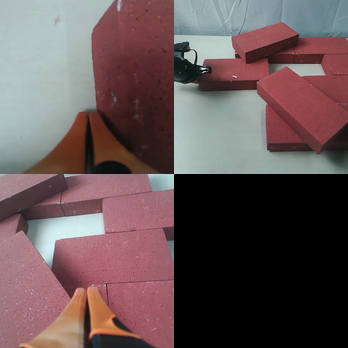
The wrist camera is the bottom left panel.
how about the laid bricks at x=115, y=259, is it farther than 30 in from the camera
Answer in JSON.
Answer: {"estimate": false}
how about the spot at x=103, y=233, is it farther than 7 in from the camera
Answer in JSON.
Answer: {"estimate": true}
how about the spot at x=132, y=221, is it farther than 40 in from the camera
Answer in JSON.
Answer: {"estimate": false}
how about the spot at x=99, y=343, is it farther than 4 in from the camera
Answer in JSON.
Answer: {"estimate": false}
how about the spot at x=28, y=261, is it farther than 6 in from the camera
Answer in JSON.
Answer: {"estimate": true}
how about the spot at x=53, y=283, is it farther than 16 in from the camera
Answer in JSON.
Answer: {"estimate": false}
